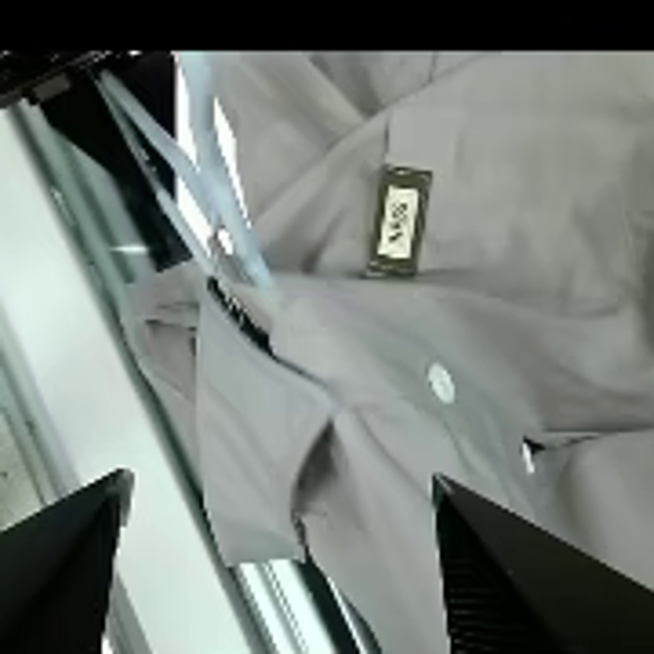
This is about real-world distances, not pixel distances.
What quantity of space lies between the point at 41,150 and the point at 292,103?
187mm

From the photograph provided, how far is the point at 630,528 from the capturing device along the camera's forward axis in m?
0.38

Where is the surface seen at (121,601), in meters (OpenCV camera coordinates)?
(-0.127, 0.170, 0.499)

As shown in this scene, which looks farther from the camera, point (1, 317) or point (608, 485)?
point (1, 317)

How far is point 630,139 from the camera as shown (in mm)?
426

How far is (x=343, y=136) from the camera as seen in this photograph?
467 millimetres

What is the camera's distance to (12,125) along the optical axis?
56.7cm

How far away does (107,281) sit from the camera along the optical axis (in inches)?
20.83

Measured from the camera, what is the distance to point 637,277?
0.42 meters

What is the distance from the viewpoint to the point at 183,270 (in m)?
0.51

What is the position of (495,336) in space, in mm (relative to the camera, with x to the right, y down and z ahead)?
(86, 5, 432)

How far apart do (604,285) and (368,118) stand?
153mm

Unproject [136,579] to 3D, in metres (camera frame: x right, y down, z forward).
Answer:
(-0.118, 0.156, 0.498)

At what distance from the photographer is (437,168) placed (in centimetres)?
44.4

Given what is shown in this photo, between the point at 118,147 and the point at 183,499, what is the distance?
8.97 inches

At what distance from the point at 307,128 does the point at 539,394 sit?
0.19 meters

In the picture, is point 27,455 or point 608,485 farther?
point 27,455

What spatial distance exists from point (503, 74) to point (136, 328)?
253 mm

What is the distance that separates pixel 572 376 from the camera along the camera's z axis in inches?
16.50

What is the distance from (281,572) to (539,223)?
236 millimetres
